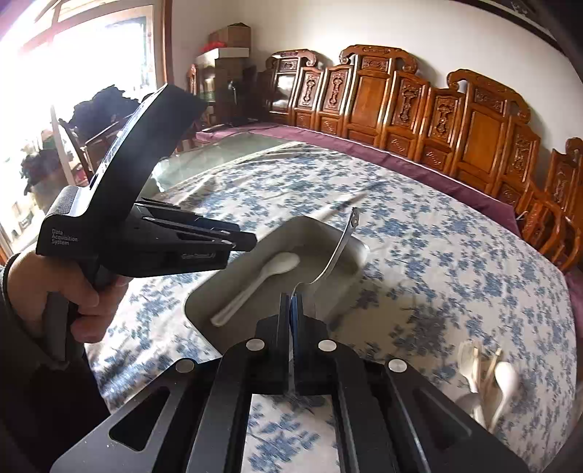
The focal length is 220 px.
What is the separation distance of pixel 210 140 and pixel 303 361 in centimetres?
155.0

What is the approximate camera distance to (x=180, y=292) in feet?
0.915

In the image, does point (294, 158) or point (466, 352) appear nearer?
point (466, 352)

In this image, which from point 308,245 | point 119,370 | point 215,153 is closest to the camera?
point 119,370

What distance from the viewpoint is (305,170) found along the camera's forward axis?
574 mm

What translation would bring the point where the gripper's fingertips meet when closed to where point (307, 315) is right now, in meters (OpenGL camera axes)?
(0.007, 0.003, 0.026)

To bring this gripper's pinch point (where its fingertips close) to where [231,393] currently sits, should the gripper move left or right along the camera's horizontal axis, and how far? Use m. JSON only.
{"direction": "left", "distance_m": 0.019}

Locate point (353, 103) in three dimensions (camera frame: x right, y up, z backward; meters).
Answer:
(0.393, 0.891, -1.157)

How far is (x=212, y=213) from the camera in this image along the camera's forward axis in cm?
42.1

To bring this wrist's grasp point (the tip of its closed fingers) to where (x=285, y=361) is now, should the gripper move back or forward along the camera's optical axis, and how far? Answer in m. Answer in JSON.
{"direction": "back", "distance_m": 0.053}

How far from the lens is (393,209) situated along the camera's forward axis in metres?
0.439

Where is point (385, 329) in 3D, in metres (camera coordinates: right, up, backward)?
(0.115, -0.101, -0.241)

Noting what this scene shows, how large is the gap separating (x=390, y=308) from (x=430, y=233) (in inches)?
8.56

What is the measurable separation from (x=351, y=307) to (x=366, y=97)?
4.366 ft

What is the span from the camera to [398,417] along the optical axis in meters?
0.045

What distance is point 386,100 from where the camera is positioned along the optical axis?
3.338 feet

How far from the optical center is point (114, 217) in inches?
3.42

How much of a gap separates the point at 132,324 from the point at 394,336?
1.101 feet

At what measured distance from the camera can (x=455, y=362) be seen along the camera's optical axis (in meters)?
0.193

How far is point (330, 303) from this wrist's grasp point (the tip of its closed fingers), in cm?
15.3

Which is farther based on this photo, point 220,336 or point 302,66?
point 302,66

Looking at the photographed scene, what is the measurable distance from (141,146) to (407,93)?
1375mm

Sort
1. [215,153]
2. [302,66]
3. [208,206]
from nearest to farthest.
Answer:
[208,206] < [215,153] < [302,66]

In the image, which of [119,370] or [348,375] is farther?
[119,370]

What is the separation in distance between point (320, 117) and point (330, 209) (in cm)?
121.4

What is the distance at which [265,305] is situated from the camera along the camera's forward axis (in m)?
0.266

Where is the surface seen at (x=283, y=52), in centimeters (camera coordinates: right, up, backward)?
(-5.5, 153.3, -128.7)
